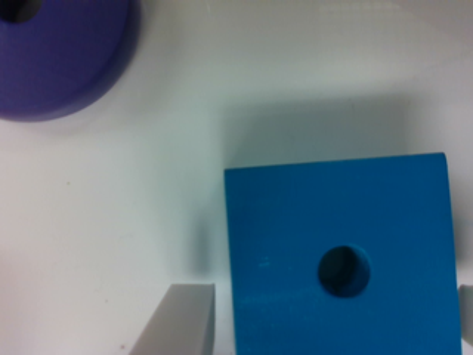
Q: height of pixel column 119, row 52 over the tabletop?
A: 1.5 centimetres.
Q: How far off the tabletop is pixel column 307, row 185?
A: 2.9 centimetres.
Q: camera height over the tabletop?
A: 16.9 centimetres.
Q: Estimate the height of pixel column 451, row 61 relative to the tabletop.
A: 0.0 centimetres.
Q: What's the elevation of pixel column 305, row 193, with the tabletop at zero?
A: 2.9 centimetres.
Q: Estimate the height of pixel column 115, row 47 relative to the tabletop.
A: 1.6 centimetres.
